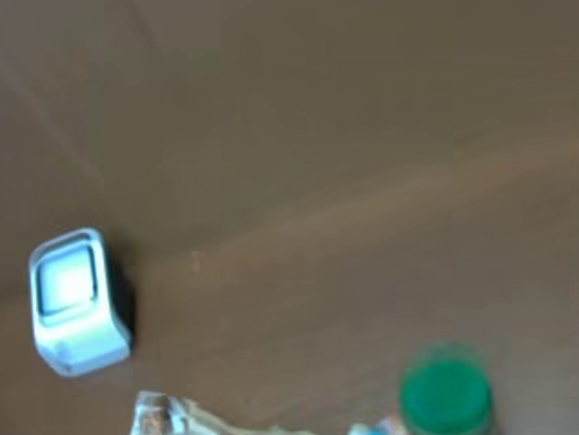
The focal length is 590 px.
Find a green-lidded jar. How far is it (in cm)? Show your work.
Location: (443, 397)
Edges: (401, 411), (493, 396)
Span in the image = √((493 − 401)² + (411 − 396)²) = 93 px
Real span ≈ 6.5 cm
Depth = focal length × real span / span in the image = 590 × 6.5 / 93 = 41.2 cm
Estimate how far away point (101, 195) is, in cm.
66.8
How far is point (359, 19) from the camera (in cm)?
54.1
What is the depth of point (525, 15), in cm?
55.2
